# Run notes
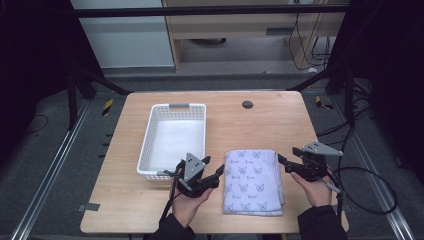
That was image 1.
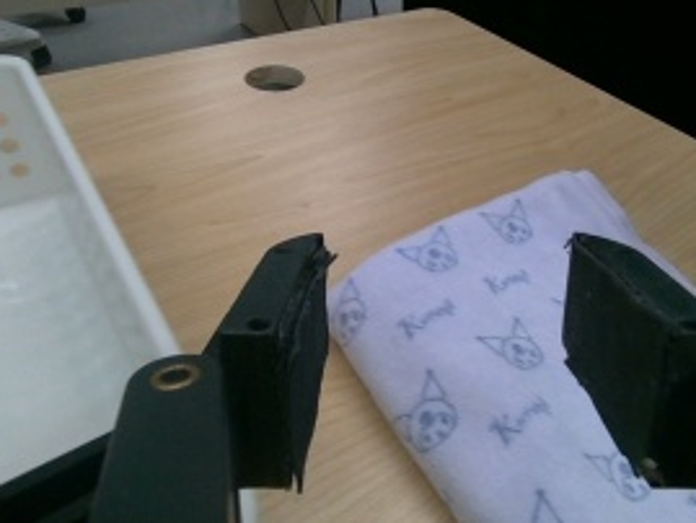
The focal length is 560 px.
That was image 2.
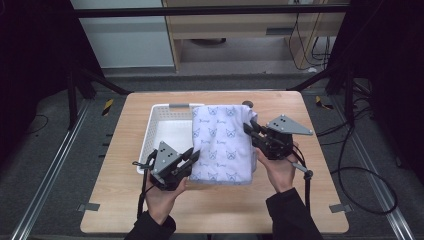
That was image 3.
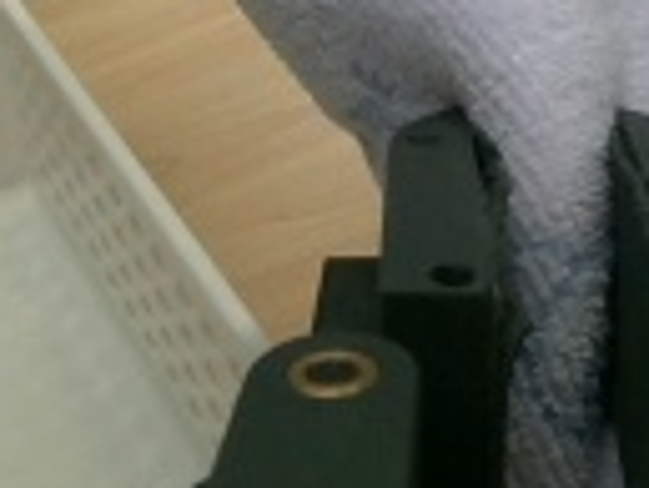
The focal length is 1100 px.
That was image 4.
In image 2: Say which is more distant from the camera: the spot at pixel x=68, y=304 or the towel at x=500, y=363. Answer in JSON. {"value": "spot at pixel x=68, y=304"}
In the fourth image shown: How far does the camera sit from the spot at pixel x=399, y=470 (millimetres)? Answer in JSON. {"value_mm": 63}
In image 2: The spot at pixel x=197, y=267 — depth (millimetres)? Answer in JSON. {"value_mm": 306}
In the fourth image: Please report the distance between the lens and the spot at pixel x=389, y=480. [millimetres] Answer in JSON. {"value_mm": 62}
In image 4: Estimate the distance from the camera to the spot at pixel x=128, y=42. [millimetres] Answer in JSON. {"value_mm": 485}
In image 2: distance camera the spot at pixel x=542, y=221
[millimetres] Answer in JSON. {"value_mm": 293}
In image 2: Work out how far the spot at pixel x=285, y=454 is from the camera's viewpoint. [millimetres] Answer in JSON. {"value_mm": 77}
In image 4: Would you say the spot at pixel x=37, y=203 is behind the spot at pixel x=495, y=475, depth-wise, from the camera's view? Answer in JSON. {"value": true}
